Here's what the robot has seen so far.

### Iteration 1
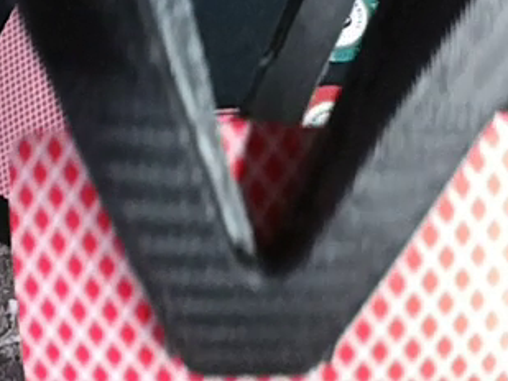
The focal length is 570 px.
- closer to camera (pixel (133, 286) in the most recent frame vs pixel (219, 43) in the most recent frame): Pixel (133, 286) in the most recent frame.

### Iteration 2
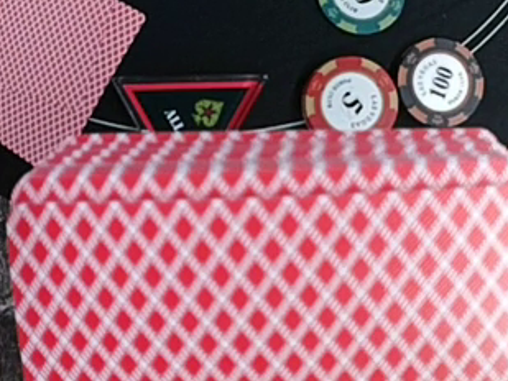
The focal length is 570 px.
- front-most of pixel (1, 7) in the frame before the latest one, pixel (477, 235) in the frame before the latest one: Pixel (477, 235) in the frame before the latest one.
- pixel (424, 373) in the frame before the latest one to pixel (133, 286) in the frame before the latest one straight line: 3.5 centimetres.
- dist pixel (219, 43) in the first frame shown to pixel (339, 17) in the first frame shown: 14.9 centimetres.
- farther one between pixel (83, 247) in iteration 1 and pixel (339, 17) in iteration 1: Pixel (339, 17) in iteration 1.
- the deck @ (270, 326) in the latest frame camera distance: 6.3 centimetres.
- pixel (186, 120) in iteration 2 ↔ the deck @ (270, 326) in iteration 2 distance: 19.3 centimetres.
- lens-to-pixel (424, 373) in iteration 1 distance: 6.3 centimetres.
